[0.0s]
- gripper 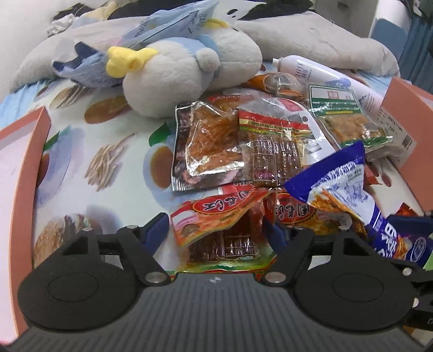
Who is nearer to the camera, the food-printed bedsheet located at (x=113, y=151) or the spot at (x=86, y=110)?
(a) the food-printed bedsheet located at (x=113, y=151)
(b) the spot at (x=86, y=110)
a
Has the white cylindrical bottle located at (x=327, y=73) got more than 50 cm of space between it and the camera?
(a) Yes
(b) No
b
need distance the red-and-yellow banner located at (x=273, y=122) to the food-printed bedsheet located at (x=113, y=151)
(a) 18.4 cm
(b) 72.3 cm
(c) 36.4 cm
a
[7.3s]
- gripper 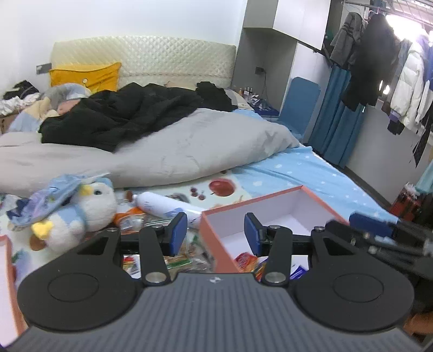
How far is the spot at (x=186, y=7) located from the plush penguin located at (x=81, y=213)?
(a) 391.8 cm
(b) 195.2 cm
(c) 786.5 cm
b
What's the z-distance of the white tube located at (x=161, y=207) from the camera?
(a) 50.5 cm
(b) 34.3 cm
a
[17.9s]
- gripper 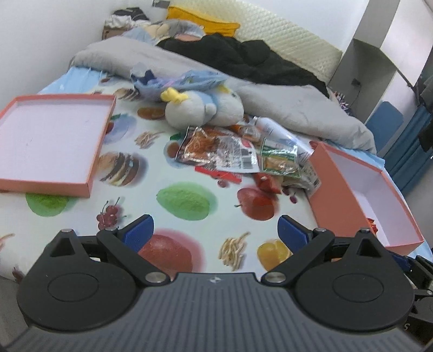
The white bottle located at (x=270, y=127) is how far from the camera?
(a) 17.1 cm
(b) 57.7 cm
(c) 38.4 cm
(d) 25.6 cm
b
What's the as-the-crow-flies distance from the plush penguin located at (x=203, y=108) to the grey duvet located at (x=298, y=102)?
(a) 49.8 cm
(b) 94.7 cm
a
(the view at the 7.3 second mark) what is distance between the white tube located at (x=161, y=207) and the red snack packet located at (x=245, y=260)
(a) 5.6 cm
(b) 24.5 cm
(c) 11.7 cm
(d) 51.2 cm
b
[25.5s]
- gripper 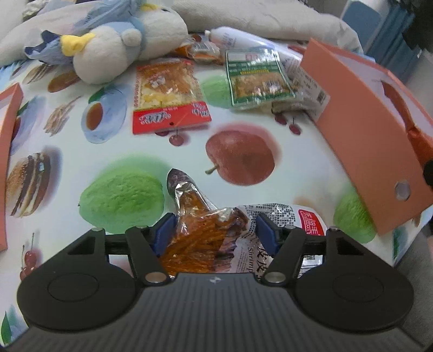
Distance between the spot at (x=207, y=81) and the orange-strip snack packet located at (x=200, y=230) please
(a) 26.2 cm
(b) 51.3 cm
a
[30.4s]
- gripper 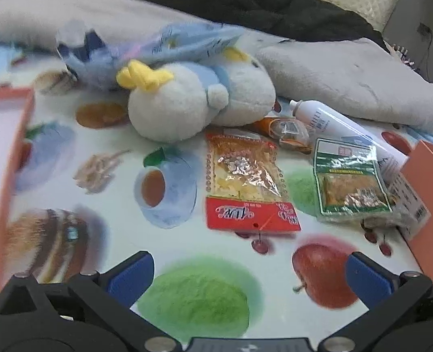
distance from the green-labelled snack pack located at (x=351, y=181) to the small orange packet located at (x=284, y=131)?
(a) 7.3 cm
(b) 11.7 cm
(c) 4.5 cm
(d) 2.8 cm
b
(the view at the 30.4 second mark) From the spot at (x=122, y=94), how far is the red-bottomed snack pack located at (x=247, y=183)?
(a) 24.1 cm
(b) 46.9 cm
a
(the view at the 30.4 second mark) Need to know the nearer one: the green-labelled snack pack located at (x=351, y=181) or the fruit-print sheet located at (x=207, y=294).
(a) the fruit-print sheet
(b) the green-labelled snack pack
a
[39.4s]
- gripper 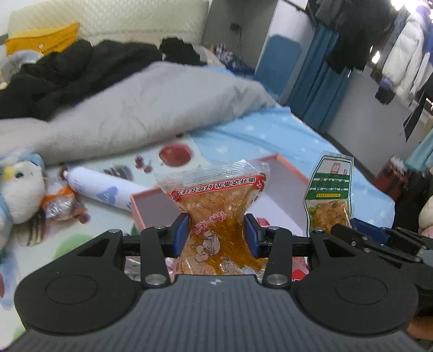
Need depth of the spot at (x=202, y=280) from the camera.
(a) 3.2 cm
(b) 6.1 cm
b
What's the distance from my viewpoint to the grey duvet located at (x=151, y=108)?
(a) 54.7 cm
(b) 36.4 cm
a
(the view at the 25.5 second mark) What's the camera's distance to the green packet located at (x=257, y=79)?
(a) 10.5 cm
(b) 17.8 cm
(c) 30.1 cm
c
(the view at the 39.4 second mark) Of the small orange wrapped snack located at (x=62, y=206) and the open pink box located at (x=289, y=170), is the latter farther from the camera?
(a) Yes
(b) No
a
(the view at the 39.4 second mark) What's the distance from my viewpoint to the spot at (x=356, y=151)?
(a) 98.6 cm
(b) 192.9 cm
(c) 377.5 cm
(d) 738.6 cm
b
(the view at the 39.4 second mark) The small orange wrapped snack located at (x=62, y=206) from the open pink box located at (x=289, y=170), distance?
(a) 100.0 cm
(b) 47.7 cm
b
